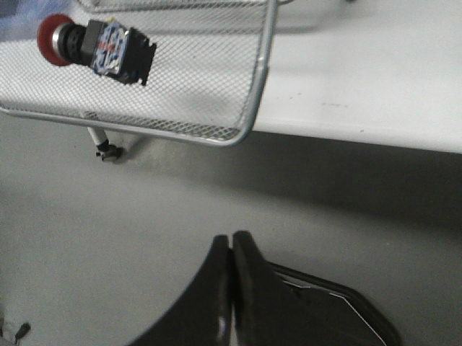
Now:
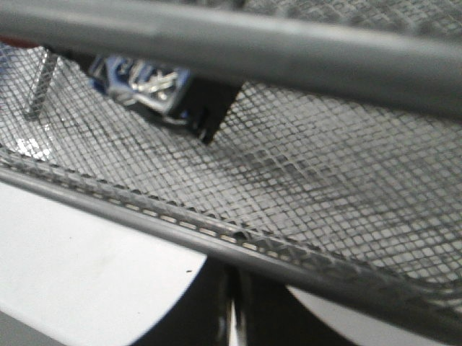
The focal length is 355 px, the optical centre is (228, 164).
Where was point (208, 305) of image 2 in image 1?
on the gripper
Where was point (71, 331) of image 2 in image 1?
[140, 104]
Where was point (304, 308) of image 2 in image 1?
on the gripper
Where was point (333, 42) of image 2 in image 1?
out of view
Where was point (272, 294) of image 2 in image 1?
on the gripper
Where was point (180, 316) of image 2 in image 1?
on the gripper
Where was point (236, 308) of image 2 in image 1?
on the gripper
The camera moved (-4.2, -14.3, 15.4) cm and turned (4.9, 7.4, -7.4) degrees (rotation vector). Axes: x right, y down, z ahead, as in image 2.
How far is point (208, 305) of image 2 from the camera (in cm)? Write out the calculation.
Same point in image 1: it moves with the camera, so can't triangulate
Estimated depth ≈ 7.4 cm
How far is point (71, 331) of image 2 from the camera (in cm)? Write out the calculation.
Same point in image 1: (140, 104)
Lens distortion: small
Without the rotation = (140, 104) rotated by (-4.9, -7.4, 7.4) degrees = (98, 119)
Parallax in y = 119 - 331 = -212 px
Pixels from centre = 119 - 164 = -45 px
Depth = (focal length * move down - pixels from centre * move ahead) / parallax = (355 * (-14.3) - (-45) * 15.4) / (-212) = (-5076.5 - (-693)) / (-212) = -4383.5 / (-212) = 20.7 cm
